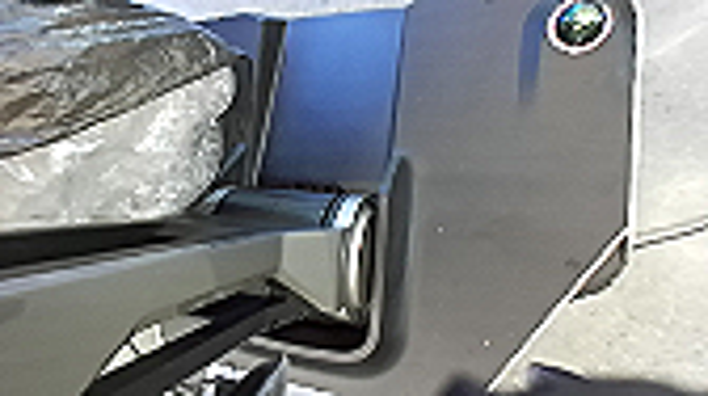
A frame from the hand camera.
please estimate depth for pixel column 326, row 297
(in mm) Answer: 332
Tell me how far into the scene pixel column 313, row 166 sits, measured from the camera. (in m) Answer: 0.480
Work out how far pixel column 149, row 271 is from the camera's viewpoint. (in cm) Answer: 17.7
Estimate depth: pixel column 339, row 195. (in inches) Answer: 14.8
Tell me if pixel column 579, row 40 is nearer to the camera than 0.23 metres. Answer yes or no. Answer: No.
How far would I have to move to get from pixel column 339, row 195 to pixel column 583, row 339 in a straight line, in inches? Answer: 19.4
